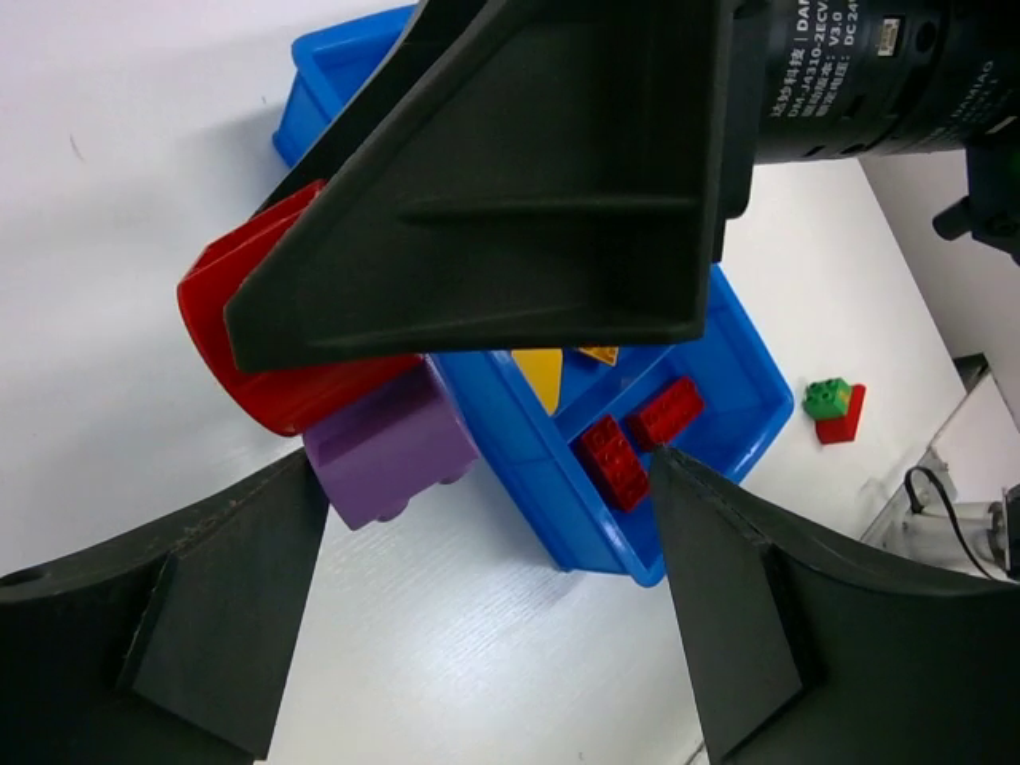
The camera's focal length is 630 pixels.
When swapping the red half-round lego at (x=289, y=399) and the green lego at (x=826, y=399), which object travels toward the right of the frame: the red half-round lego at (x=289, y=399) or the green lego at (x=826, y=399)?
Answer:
the red half-round lego
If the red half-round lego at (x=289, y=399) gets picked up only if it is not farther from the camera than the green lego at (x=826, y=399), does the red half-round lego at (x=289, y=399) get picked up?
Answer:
yes
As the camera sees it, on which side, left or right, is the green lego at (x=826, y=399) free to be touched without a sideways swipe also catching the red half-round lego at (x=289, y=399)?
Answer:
right
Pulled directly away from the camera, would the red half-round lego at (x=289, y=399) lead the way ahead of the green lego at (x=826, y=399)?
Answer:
no
